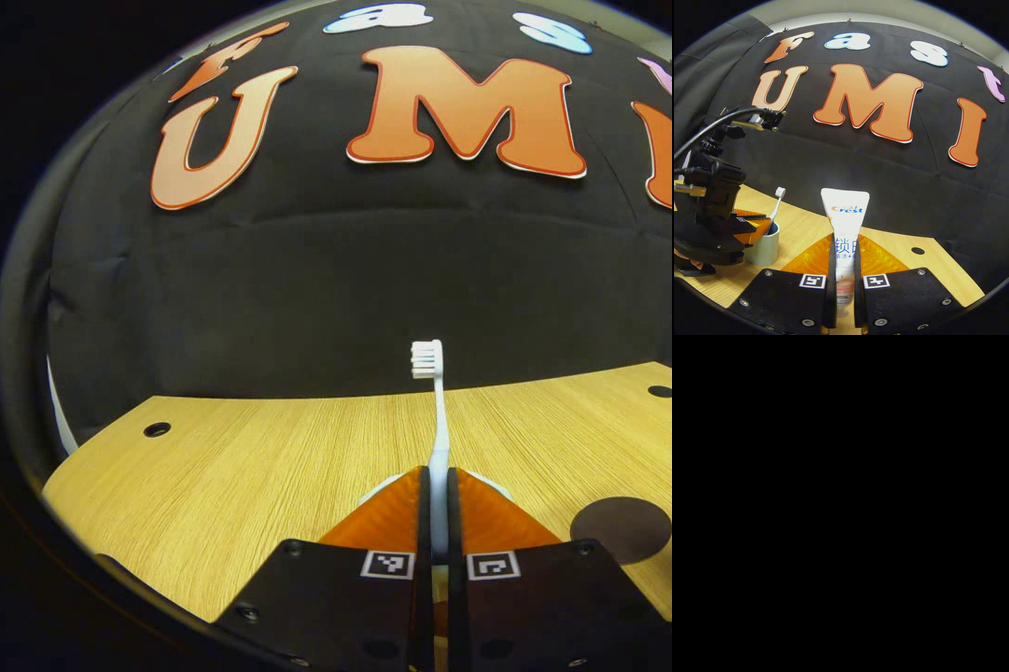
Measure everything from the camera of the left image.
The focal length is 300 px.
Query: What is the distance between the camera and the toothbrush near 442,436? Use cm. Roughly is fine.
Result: 16
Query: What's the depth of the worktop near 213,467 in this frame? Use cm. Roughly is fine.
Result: 35
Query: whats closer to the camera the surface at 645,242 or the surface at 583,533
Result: surface at 583,533
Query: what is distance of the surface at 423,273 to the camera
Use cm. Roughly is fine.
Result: 43
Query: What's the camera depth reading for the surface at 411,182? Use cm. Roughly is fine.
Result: 38
